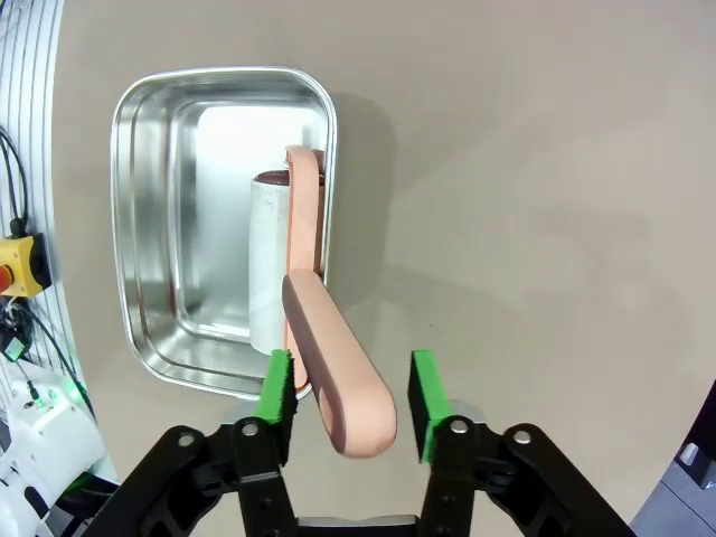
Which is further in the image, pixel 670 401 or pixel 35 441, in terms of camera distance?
pixel 35 441

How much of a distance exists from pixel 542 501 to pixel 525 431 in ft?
0.07

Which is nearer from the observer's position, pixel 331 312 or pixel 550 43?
pixel 331 312

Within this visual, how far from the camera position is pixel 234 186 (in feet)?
0.81

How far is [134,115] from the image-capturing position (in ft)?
0.63

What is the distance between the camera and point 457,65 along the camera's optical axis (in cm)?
21.2

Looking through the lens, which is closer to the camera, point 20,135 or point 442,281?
point 442,281

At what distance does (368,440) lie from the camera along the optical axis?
0.10 m

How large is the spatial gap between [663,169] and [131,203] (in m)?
0.34

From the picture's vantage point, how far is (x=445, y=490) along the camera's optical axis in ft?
0.26

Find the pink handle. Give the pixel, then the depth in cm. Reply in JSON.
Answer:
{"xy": [337, 382], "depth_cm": 11.1}

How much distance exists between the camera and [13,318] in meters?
0.46

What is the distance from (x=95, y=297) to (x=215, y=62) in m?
0.21

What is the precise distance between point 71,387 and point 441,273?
23.46 inches

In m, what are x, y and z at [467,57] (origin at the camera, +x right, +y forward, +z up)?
(0.063, 0.210, 0.128)

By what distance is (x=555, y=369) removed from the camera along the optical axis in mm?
270

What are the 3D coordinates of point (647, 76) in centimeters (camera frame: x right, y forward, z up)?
(18.9, 19.7, 13.1)

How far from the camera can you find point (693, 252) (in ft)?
0.76
